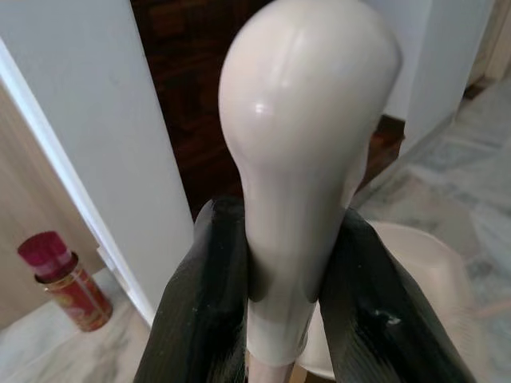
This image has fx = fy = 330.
Quick question, how long is the red bottle?

31.6 cm

How far away from the viewer does the red bottle sit?

80.9 cm

